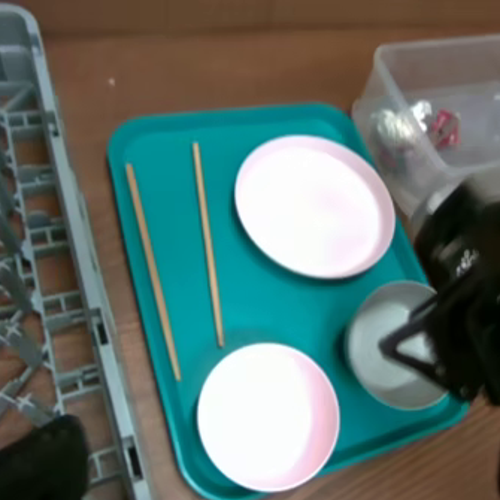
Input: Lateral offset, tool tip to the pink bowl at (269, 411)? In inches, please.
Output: Left 0.9 in.
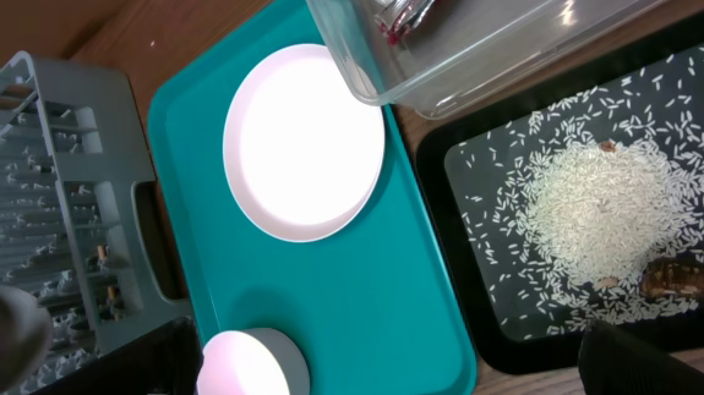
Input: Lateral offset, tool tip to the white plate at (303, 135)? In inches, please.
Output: Left 3.4 in.
